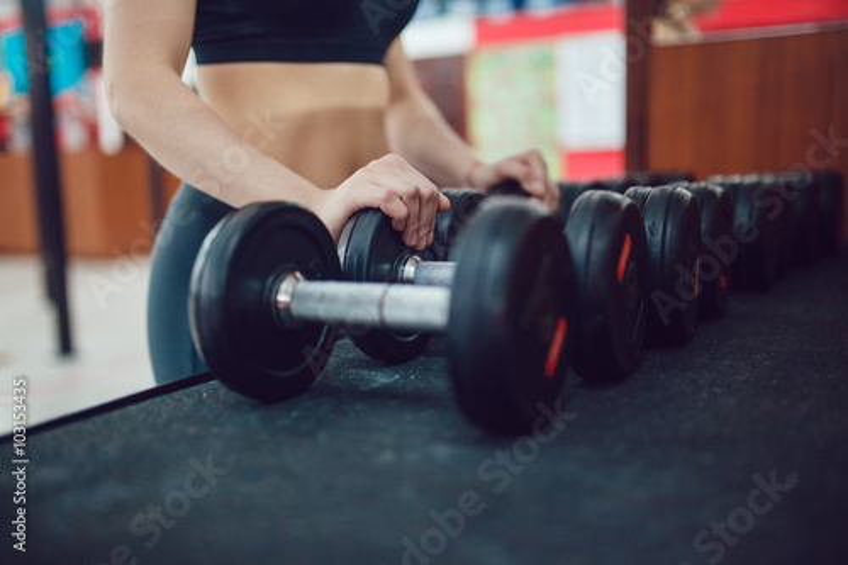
Who is nearer to the camera, the gray leggings or the dumbbell at pixel (307, 301)?
dumbbell
How far away does the black weight plate at pixel (511, 316) sit from the point where this was shot, in centimetres?
69.2
How far away from the viewer does the spot at pixel (119, 16) sit, in centimetres?
92.8
Report the depth value at the spot at pixel (599, 482). Answer in centimetres.
67.9
Let me know the depth of the spot at pixel (602, 231). Answer in centimetres.
77.7
The spot at pixel (365, 63) — depth, in centimetres?
110.5
